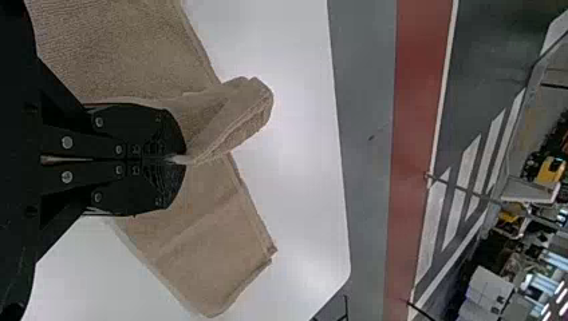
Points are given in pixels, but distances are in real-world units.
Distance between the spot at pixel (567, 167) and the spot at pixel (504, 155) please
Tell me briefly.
About 2.51 meters apart.
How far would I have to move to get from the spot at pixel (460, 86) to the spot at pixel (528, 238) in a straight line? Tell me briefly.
Roughly 6.30 meters in a straight line.
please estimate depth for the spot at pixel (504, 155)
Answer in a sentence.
The spot at pixel (504, 155) sits about 5.52 meters away.
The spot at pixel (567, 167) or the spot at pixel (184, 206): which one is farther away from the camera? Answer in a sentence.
The more distant is the spot at pixel (567, 167).
